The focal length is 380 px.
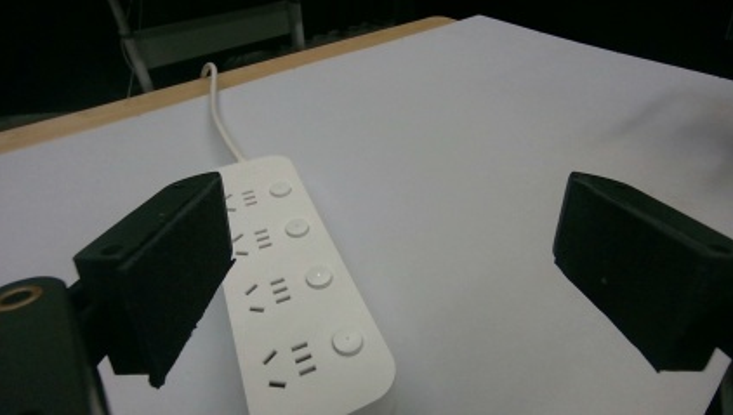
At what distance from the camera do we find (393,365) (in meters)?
0.18

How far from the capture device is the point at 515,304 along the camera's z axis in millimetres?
235

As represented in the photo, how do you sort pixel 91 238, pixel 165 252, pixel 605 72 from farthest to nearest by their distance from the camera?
pixel 605 72 > pixel 91 238 > pixel 165 252

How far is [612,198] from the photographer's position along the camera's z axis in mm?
78

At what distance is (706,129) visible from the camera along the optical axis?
0.39 m

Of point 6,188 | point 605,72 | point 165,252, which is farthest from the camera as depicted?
point 605,72

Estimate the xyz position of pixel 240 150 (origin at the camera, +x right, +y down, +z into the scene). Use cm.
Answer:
(-12.4, -5.6, 37.0)

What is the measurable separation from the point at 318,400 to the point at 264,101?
36.5 cm

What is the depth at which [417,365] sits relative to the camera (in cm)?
20.7

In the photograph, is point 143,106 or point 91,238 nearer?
point 91,238

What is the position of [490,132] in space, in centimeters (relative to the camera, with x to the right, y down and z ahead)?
(12.9, -7.8, 39.1)

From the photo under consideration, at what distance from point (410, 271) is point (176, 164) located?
242mm

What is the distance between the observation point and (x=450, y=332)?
0.726 feet

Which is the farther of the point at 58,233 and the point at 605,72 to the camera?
the point at 605,72

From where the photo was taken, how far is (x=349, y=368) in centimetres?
17.6

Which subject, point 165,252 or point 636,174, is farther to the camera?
point 636,174

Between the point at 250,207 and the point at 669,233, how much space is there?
0.768 ft

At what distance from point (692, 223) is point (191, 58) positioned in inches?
73.39

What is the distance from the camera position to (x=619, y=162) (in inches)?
13.78

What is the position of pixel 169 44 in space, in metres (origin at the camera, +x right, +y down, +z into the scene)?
(-0.808, -0.669, 1.534)

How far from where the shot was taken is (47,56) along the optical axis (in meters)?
1.32

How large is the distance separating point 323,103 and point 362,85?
6.5cm
